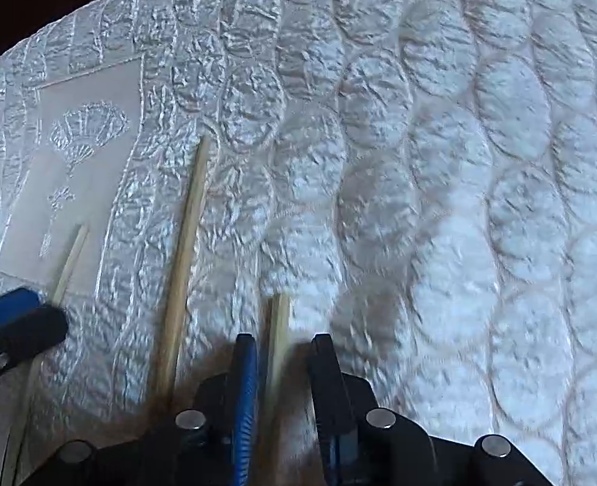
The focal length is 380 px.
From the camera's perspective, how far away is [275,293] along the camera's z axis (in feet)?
0.432

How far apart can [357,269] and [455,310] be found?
0.036 meters

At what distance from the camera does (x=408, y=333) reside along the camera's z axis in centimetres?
11.4

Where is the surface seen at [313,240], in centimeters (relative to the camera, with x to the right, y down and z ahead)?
(0.5, -0.1, 13.5)

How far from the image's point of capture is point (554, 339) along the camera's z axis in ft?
0.326

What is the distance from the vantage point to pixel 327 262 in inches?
5.14

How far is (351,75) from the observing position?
14.4 cm

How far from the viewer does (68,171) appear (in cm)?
18.5

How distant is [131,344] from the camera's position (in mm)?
136

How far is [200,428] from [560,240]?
0.126m

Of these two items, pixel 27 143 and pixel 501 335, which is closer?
pixel 501 335

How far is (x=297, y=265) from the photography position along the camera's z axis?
5.24 inches

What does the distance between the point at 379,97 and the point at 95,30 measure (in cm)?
17.5

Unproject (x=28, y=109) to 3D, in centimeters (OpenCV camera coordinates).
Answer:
(-19.0, -9.7, 20.5)

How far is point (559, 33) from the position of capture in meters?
0.114

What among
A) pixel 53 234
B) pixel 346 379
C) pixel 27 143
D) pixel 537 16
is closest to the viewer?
pixel 346 379

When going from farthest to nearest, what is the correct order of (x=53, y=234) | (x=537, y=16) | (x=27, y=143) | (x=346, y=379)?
1. (x=27, y=143)
2. (x=53, y=234)
3. (x=537, y=16)
4. (x=346, y=379)

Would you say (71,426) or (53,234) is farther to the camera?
(53,234)

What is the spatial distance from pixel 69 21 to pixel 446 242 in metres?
0.257

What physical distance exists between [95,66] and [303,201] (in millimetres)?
157

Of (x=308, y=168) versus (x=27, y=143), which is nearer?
(x=308, y=168)

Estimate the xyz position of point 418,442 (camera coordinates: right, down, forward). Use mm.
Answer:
(26, 42, 69)

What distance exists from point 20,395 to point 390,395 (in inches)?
6.84
